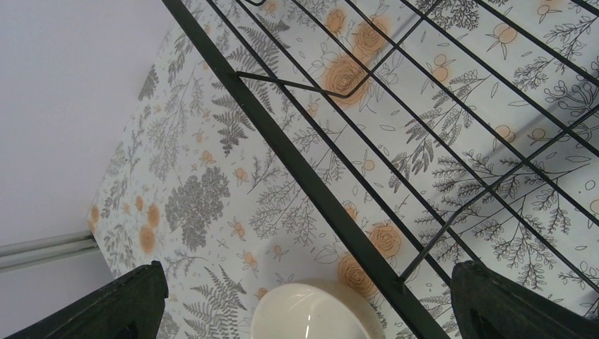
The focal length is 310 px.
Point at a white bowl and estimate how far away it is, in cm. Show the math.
Position in the image: (317, 310)
Edges: (256, 309), (372, 309)
Size in the image = 372 - 256 = 116 px
True size ≈ 9.5 cm
Depth = focal length · true size / size in the image = 310 · 9.5 / 116 = 25.4 cm
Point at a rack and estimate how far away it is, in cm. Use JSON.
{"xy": [390, 282], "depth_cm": 10.1}
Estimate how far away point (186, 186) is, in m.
0.393
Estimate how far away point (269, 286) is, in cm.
32.4
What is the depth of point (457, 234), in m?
0.227
